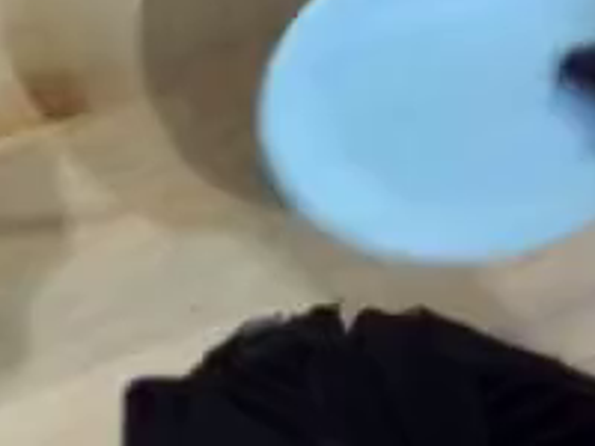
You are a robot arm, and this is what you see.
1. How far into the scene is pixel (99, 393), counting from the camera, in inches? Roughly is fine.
15in
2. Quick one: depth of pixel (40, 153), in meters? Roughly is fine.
0.36m
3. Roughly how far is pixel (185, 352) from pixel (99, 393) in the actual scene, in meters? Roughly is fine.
0.04m
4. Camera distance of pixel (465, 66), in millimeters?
310mm
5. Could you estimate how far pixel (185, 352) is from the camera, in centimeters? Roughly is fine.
41cm
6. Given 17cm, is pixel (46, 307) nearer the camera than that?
no
